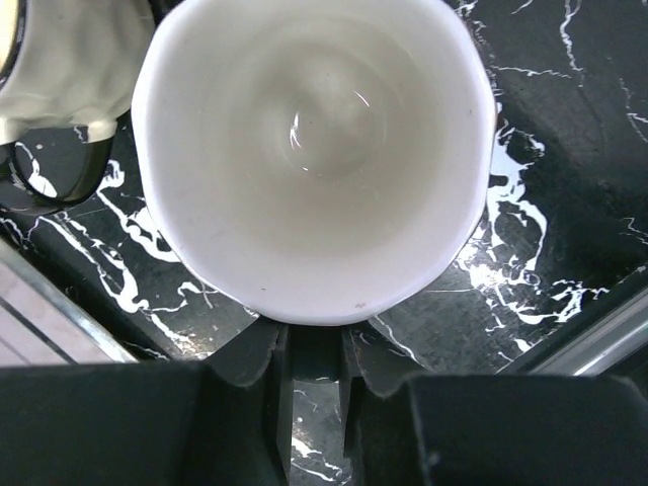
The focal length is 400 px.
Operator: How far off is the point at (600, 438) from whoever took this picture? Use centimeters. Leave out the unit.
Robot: 3.0
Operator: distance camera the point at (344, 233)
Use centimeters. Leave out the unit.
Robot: 11.8
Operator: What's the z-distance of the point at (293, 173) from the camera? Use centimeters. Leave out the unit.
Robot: 13.5
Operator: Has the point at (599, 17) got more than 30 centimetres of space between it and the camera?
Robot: nope
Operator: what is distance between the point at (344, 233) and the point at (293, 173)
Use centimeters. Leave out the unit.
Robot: 3.2
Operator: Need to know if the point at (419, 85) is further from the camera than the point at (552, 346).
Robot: nope
